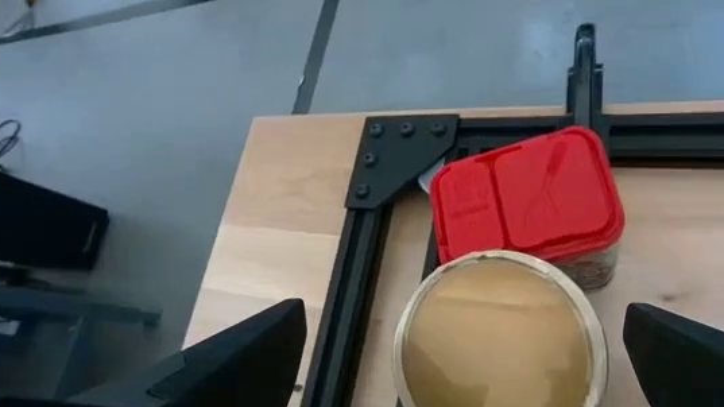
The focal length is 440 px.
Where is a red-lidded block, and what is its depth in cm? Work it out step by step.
Location: (526, 196)
Edge pixels: (439, 248), (618, 197)
Size in pixels = sqrt((618 - 439)^2 + (248 - 197)^2) = 186 px
Actual size ≈ 6.5 cm
Depth = focal length * actual size / size in pixels = 440 * 6.5 / 186 = 15.4 cm
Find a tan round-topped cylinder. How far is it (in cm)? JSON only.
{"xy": [498, 357], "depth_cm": 12.0}
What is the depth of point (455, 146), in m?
0.24
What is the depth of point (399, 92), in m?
1.32
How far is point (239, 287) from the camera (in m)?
0.30
